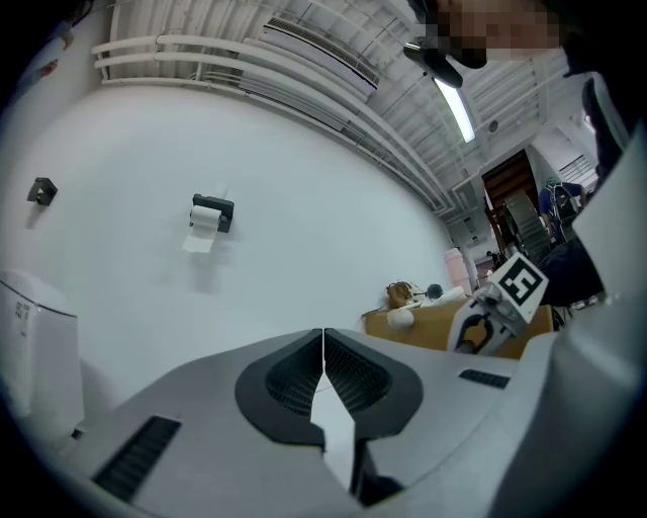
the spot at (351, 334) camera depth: 9.6 cm
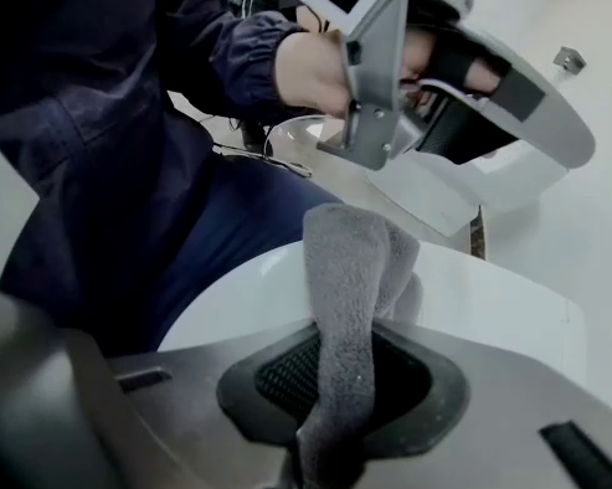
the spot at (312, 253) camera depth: 10.8 cm
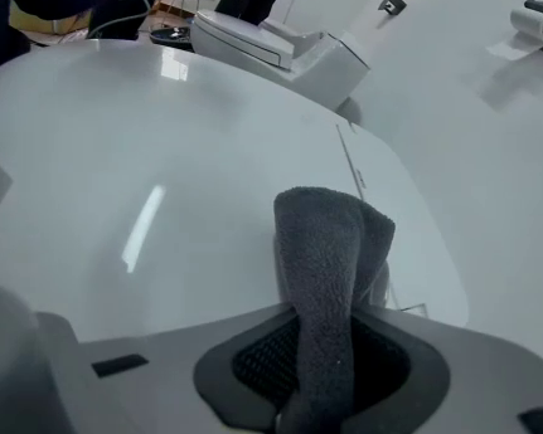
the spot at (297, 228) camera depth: 10.3 cm
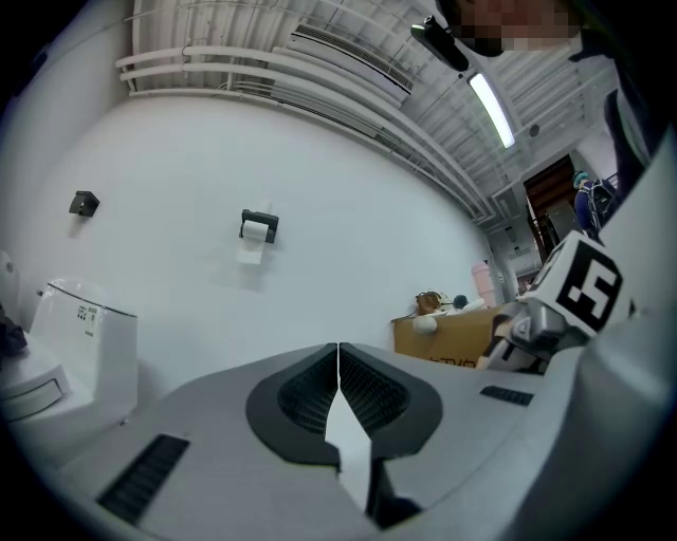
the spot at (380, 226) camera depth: 115.0 cm
